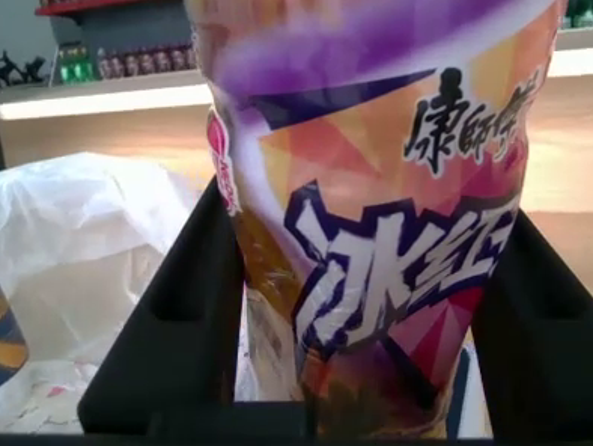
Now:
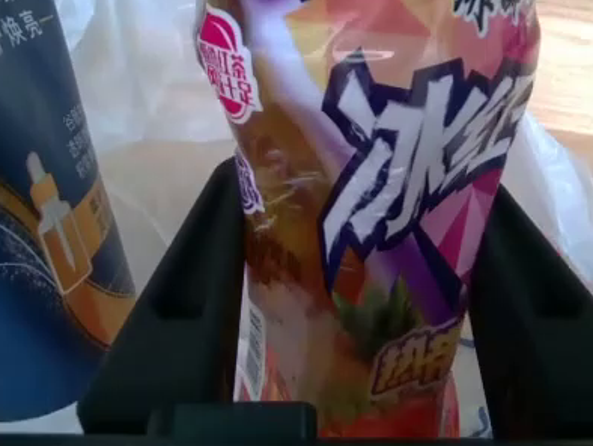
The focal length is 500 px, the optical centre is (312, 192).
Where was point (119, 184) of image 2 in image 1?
[40, 292]
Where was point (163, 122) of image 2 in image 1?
[63, 255]
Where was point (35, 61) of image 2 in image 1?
out of view
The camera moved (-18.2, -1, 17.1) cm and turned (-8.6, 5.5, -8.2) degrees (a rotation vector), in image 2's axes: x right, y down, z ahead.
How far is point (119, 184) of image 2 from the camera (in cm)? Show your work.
In image 1: (40, 292)
Lens distortion: small
Corrected for the turn = (40, 292) rotated by (8.6, -5.5, 8.2) degrees = (-28, 175)
Disparity in x = -28 − 119 = -147 px
Pixels from centre = -28 − 312 = -340 px
Depth = (focal length × move right − pixels from centre × move ahead) / disparity = (500 × (-18.2) − (-340) × 17.1) / (-147) = (-9100 − (-5814)) / (-147) = -3286 / (-147) = 22.4 cm
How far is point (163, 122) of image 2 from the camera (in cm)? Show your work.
In image 1: (63, 255)
Lens distortion: small
Corrected for the turn = (63, 255) rotated by (8.6, -5.5, 8.2) degrees = (-1, 140)
Disparity in x = -1 − 163 = -164 px
Pixels from centre = -1 − 312 = -313 px
Depth = (focal length × move right − pixels from centre × move ahead) / disparity = (500 × (-18.2) − (-313) × 17.1) / (-164) = (-9100 − (-5352.3)) / (-164) = -3747.7 / (-164) = 22.9 cm
